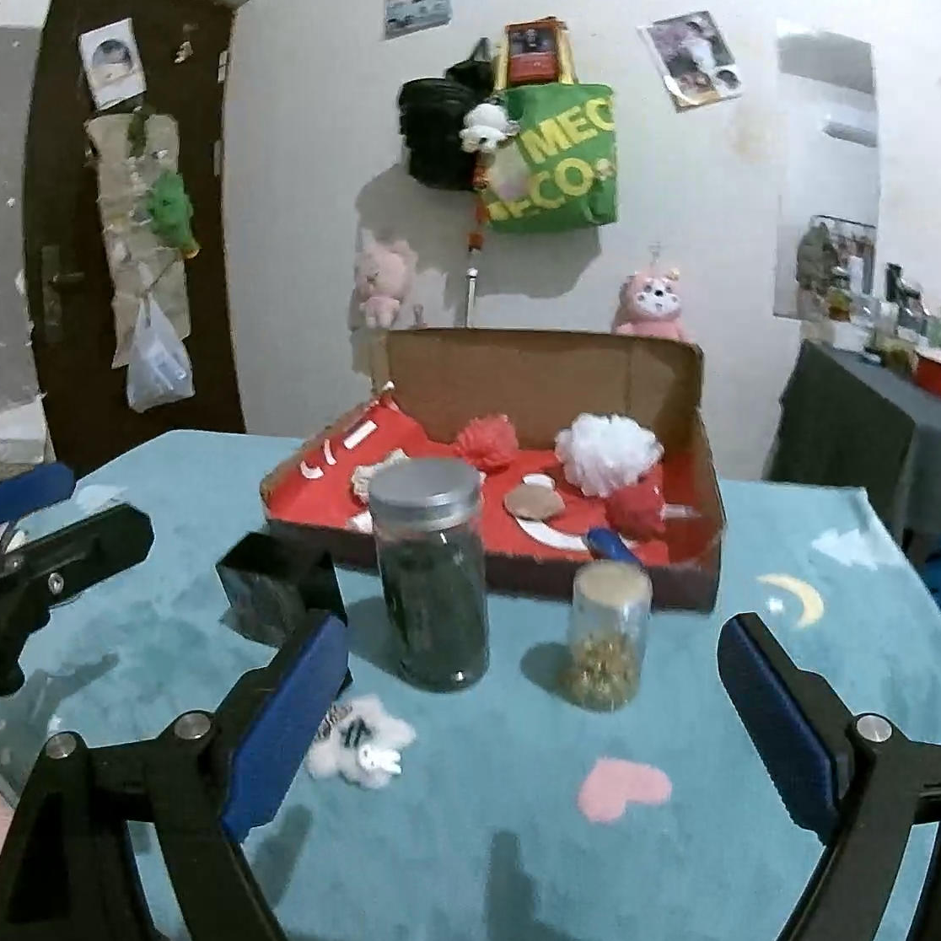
Does moving the dark box at (279,588) to the image centre require decreasing its x-coordinate?
=> No.
If this photo were flipped left to right, would the tall dark jar at (431,570) appear to the right or left of the small cork-lidded jar at (608,633)?
=> Right.
Imagine walking toward the camera from a point far beyond both objects along its line of sight. Which would you reach second, the white pom at (608,451) or the small cork-lidded jar at (608,633)?
=> The small cork-lidded jar.
